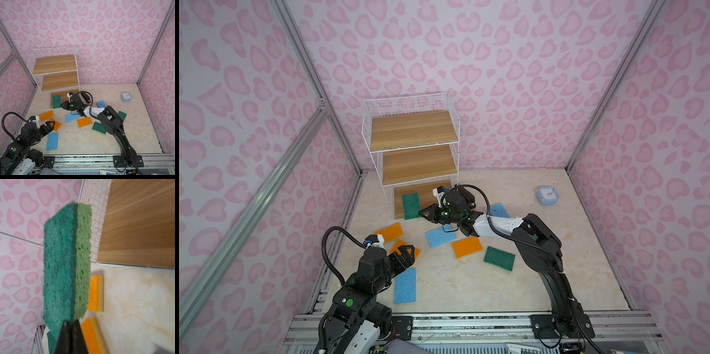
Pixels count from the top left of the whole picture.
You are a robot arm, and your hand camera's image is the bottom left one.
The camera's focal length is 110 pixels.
which nearer the bottom board at pixel <172, 222> vs the dark green sponge at pixel <67, 265>	the dark green sponge
the dark green sponge at pixel <67, 265> ↔ pixel <125, 290> distance	15.2 centimetres
closer: pixel <94, 297> or pixel <147, 199>	pixel <147, 199>
camera range to pixel <125, 290>	20.9 centimetres
the bottom board at pixel <172, 222> ↔ pixel <32, 270> distance	47.0 centimetres
pixel <3, 245> depth estimate	38.5 centimetres
distance from pixel <31, 215> to pixel <94, 297>	38.3 centimetres
measured depth of pixel <32, 270>	46.7 centimetres
